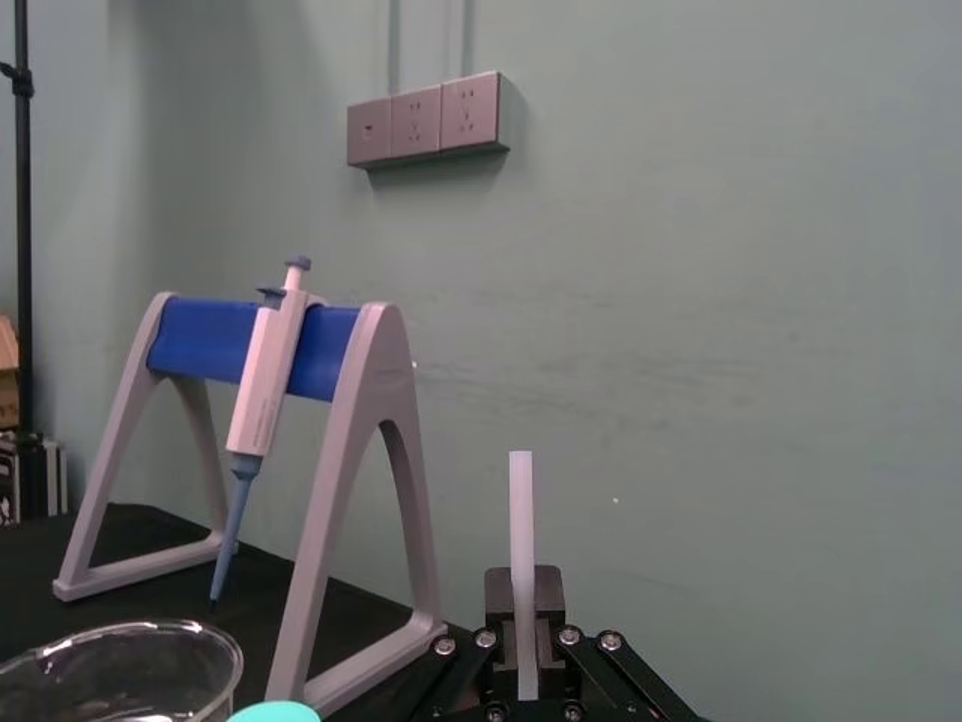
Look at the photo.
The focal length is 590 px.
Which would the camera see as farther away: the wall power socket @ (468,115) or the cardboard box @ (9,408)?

the cardboard box

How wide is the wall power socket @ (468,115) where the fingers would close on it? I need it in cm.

9 cm

